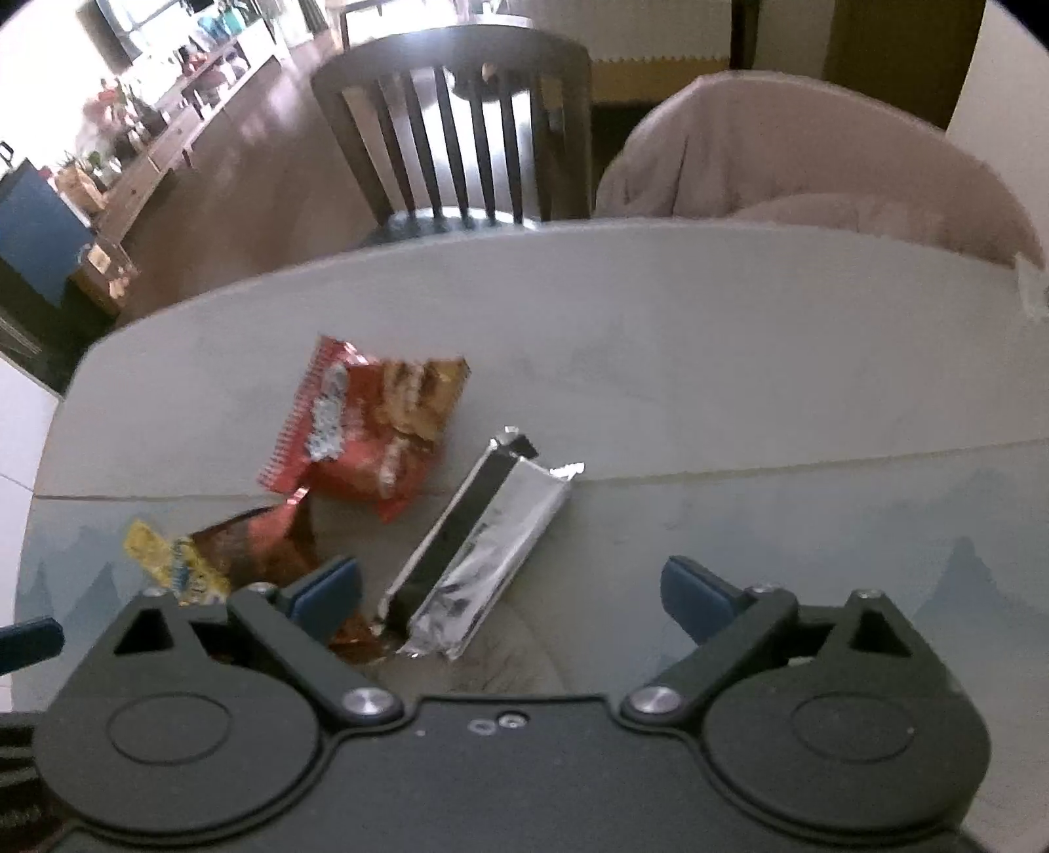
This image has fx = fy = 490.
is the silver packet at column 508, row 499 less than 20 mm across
no
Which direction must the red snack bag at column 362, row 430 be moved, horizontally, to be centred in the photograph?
right
